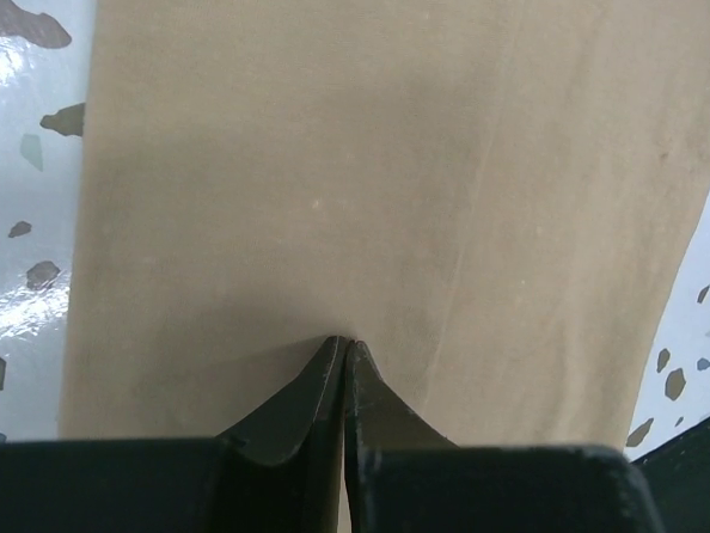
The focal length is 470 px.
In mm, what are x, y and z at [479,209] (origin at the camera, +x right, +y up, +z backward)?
(42, 19, -157)

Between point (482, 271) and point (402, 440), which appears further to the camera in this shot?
point (482, 271)

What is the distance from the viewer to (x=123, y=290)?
0.413 ft

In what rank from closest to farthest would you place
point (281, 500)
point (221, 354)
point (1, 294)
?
point (281, 500)
point (1, 294)
point (221, 354)

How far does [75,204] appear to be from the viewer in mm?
118

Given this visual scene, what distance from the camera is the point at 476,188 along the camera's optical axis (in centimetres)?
15.4

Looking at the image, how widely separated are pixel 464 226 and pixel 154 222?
0.095 metres

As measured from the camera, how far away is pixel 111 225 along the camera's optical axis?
12.1 centimetres

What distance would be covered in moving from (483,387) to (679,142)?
0.126m

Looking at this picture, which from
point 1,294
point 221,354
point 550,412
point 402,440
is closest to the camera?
point 402,440

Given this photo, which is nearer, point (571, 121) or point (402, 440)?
point (402, 440)

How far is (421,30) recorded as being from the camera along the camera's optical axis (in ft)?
0.442

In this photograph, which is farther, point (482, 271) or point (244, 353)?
point (482, 271)

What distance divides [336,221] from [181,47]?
0.198ft

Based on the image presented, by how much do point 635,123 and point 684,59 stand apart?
0.104 feet

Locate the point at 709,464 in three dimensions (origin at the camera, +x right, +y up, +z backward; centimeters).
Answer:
(20.1, -11.2, -25.3)

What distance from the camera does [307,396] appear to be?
9.6 cm

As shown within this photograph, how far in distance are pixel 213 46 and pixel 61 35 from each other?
33 millimetres

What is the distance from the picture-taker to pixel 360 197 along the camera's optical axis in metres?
0.141

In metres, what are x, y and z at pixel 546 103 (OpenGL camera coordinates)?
(0.065, 0.055, -0.155)

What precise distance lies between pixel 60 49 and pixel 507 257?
143 millimetres

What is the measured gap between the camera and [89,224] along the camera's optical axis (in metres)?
0.120

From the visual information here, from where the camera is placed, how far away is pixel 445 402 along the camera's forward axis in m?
0.173
